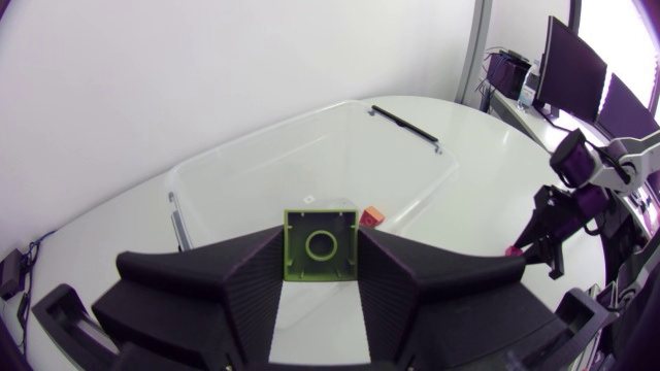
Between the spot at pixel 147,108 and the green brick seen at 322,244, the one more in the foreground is the green brick seen at 322,244.
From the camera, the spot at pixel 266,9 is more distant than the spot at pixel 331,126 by 9.4 centimetres.
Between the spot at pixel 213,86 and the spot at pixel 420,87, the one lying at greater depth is the spot at pixel 420,87.
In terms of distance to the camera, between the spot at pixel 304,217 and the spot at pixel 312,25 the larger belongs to the spot at pixel 312,25.
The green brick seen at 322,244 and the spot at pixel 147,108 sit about 49.3 centimetres from each other.
